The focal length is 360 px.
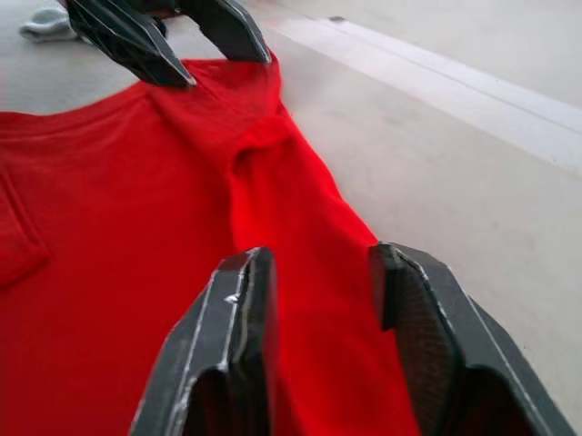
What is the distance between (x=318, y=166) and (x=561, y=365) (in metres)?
0.12

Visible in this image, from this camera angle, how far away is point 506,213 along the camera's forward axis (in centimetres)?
15.0

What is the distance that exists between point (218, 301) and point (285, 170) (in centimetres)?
11.3

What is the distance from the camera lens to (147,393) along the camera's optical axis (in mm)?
55

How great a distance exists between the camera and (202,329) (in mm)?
62

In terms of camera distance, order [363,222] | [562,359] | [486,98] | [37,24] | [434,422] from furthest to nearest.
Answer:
[37,24] > [486,98] > [363,222] > [562,359] > [434,422]

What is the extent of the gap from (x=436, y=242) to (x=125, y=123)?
0.642 ft

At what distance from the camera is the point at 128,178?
19.0cm

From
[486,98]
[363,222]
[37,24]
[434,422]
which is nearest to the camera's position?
[434,422]

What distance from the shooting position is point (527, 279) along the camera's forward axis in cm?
13.0

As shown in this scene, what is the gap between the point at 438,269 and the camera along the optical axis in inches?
2.91

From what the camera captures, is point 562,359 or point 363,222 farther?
point 363,222

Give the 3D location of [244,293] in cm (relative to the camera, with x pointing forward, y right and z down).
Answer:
(6.9, -0.9, 1.5)

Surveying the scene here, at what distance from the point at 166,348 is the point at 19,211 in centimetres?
17.3

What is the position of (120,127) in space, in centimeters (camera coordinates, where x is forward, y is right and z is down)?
(22.2, -10.8, -5.6)

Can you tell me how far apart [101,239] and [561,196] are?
0.21 metres

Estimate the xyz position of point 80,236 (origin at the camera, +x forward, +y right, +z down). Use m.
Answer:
(0.168, -0.100, 0.010)

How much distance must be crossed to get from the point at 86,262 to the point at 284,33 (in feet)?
0.77

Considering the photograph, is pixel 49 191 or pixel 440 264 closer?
pixel 440 264

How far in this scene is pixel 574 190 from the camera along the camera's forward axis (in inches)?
6.06

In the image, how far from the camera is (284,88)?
0.772 feet

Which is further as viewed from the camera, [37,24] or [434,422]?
[37,24]

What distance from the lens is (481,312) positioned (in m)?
0.06
